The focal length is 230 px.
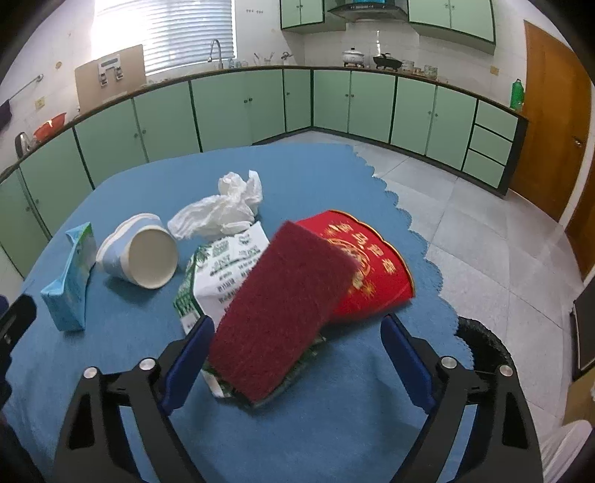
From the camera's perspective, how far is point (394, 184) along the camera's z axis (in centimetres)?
137.6

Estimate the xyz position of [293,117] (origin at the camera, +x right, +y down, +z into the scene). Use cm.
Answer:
(-4.7, -141.5, 208.9)

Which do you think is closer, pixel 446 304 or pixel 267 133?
pixel 446 304

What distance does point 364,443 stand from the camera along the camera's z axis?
0.289ft

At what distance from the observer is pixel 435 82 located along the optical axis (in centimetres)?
122.2

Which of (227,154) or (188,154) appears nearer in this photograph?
(227,154)

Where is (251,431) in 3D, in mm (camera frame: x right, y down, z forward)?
(-26, 99, 96)

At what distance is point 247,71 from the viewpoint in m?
1.417

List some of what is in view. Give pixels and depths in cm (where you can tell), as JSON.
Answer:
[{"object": "crumpled white bag", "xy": [223, 211], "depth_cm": 17.9}, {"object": "black trash bin", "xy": [483, 345]}, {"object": "wooden door", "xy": [550, 122]}, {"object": "red paper bowl", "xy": [368, 267], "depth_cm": 13.5}]

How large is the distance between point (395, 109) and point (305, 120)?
1029 millimetres

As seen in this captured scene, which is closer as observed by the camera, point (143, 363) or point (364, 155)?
point (143, 363)

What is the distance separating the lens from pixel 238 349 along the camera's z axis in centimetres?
10.0

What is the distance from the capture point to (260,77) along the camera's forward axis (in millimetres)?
1547

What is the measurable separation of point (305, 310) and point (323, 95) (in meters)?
2.587

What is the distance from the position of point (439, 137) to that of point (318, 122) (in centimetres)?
134.6

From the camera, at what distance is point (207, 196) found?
27.3 cm

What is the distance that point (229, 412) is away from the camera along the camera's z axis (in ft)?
0.339

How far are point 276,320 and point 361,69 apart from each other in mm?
2398
